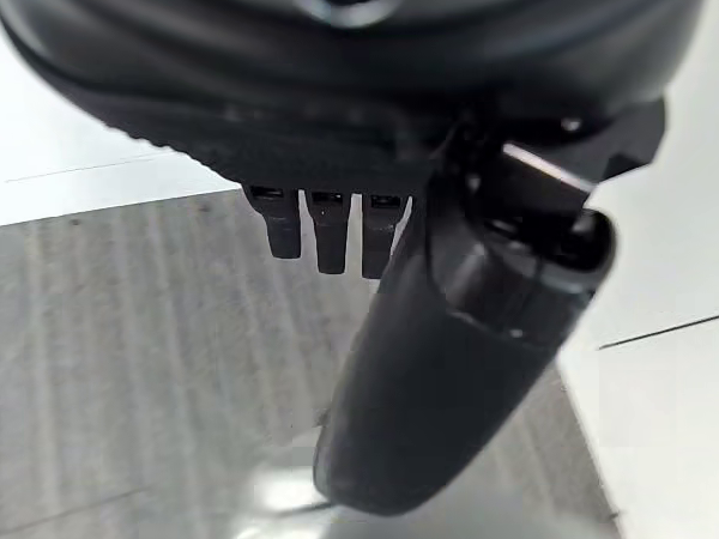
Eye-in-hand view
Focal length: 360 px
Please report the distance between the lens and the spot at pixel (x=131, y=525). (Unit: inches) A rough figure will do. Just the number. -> 21
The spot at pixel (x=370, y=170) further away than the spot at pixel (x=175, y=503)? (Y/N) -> N
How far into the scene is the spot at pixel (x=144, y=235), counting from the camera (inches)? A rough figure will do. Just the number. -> 29
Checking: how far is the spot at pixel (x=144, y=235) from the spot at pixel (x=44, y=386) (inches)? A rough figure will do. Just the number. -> 12
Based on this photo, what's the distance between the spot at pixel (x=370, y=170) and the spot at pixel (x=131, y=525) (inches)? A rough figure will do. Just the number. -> 28
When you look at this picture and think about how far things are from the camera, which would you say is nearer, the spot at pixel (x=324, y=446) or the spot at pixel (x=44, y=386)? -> spot at pixel (x=324, y=446)
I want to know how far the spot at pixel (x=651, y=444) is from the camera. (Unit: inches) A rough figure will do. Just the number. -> 20
